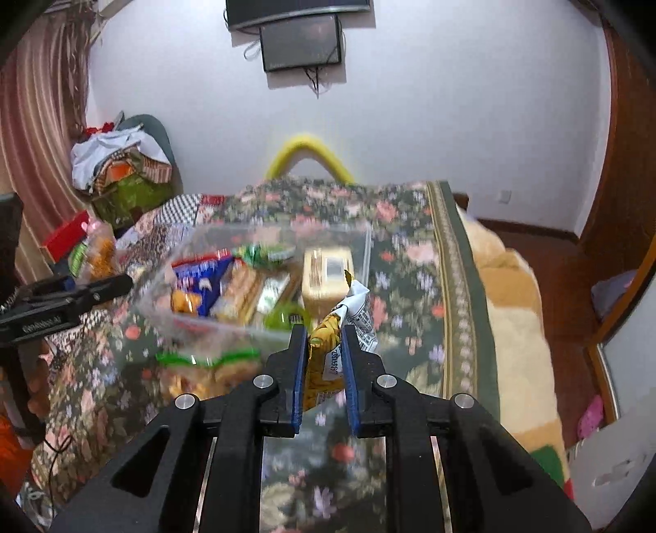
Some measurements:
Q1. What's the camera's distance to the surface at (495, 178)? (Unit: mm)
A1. 1200 millimetres

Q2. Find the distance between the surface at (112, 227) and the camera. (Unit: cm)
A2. 125.3 centimetres

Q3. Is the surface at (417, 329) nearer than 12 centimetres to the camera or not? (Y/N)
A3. N

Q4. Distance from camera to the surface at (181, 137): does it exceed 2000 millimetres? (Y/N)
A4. N

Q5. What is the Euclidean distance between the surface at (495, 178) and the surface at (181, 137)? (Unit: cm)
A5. 199.3 centimetres

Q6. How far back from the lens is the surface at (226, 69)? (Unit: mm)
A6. 996 millimetres

